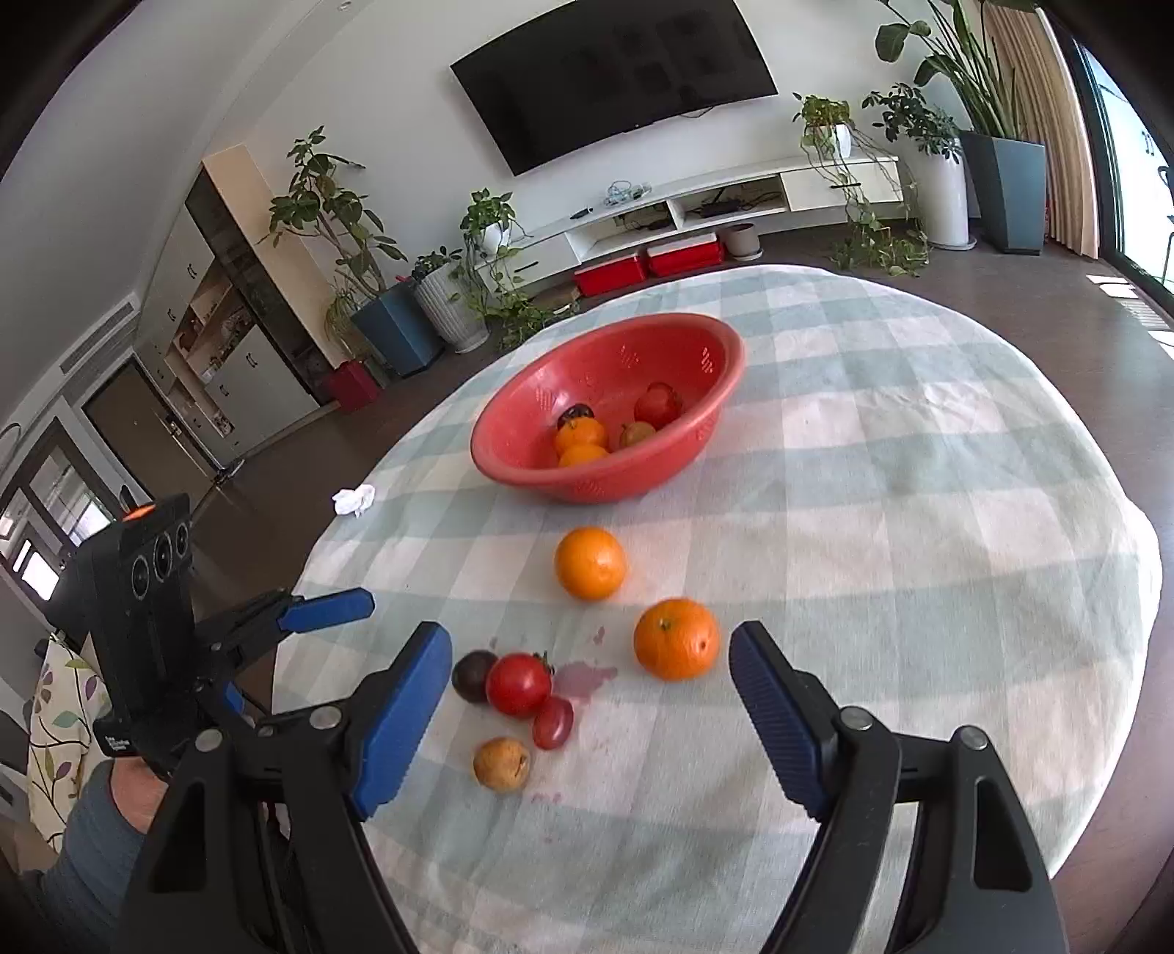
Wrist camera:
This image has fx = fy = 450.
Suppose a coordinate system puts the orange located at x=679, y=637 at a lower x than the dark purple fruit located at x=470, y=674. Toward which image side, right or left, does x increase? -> Left
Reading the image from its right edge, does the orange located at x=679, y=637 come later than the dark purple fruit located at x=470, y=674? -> No
